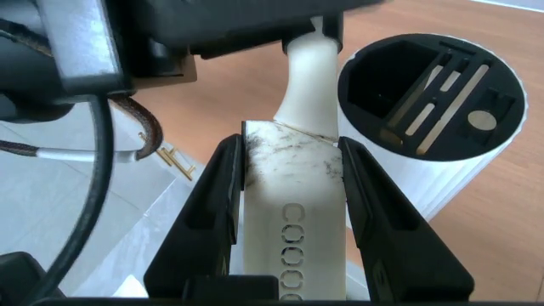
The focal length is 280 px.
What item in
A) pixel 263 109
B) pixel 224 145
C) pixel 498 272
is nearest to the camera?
pixel 224 145

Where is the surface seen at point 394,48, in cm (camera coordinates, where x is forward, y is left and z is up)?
(26.0, -11.8, 9.8)

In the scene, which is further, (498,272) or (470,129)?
(498,272)

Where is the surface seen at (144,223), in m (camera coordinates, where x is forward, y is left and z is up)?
(1.327, 0.614, -0.348)

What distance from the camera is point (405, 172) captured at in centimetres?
20.4

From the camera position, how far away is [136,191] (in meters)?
1.24

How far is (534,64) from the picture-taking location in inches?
17.83

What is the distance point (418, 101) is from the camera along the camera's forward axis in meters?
0.23

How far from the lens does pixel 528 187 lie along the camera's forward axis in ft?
1.17

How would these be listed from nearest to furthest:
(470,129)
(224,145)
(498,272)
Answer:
(224,145), (470,129), (498,272)

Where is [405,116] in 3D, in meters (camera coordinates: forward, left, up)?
(0.223, -0.109, 0.028)

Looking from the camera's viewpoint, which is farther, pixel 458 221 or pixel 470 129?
pixel 458 221

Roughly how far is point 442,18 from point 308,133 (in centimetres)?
61.0

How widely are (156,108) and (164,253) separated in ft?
1.85

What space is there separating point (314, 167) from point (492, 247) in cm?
34.3

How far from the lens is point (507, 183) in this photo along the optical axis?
364 millimetres

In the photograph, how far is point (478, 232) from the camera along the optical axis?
1.115 feet

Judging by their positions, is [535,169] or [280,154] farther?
[535,169]

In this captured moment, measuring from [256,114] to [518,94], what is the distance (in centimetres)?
37.4

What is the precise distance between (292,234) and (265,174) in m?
0.03

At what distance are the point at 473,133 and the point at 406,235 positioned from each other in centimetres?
17.3

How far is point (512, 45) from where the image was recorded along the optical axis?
1.585 ft

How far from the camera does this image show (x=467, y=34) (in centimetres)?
52.0
